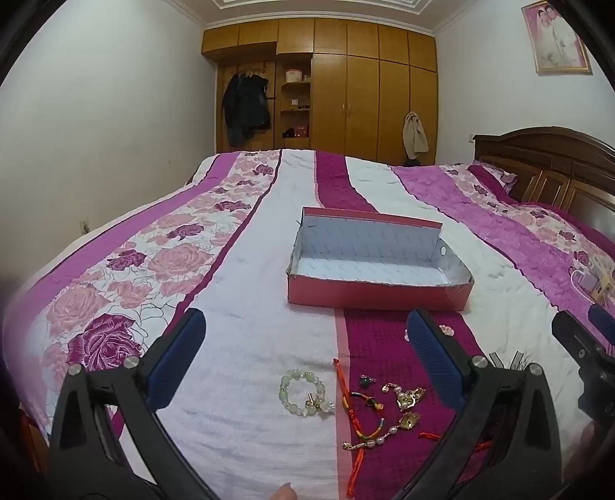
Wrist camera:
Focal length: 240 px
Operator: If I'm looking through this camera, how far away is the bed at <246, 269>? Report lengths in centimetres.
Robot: around 37.1 centimetres
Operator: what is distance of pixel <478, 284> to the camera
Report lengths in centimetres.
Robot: around 33.3 centimetres
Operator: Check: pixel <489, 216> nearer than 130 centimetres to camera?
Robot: yes
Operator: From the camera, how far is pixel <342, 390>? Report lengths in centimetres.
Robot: around 18.7 centimetres
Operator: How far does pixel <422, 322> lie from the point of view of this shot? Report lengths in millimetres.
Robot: around 90 millimetres
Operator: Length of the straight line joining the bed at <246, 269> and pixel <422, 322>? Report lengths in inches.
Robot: around 12.4 inches
